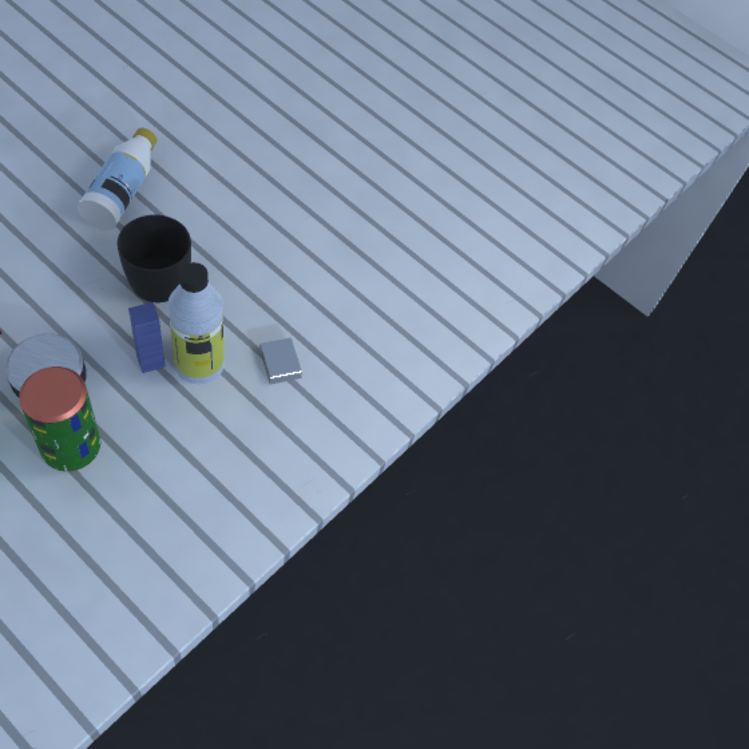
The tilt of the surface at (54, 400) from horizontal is 0 degrees.
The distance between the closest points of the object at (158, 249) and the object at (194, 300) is 6.2 centimeters.
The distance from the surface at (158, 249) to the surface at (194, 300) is 23.0 centimeters.
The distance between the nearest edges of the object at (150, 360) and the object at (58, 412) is 8.8 centimeters.
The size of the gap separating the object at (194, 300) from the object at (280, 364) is 4.5 centimeters.
